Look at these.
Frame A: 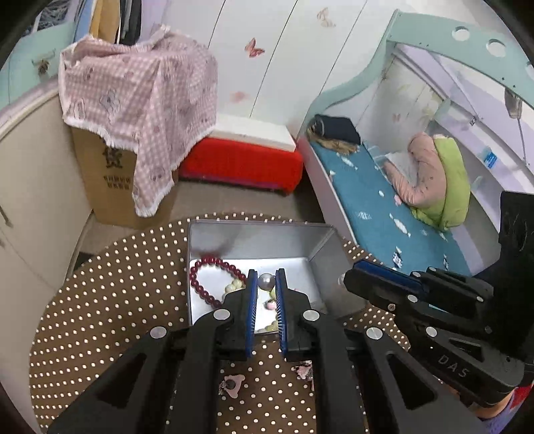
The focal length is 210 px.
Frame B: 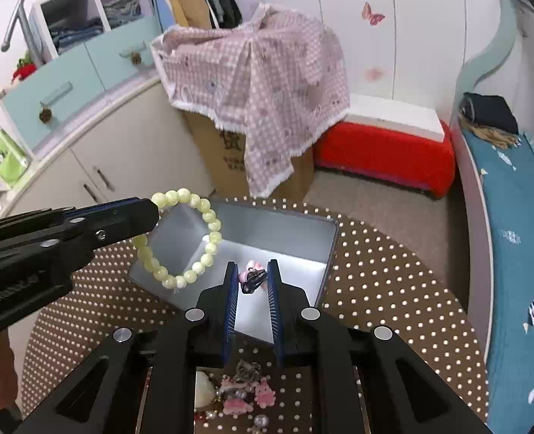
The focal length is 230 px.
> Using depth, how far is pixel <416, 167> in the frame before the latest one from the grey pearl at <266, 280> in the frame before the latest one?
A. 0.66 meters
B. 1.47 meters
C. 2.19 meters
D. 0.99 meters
B. 1.47 meters
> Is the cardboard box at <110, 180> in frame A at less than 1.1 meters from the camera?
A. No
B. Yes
B. Yes
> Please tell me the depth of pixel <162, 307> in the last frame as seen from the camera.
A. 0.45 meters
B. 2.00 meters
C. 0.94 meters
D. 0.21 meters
D. 0.21 meters
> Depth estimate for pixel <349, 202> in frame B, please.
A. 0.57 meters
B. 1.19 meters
B. 1.19 meters
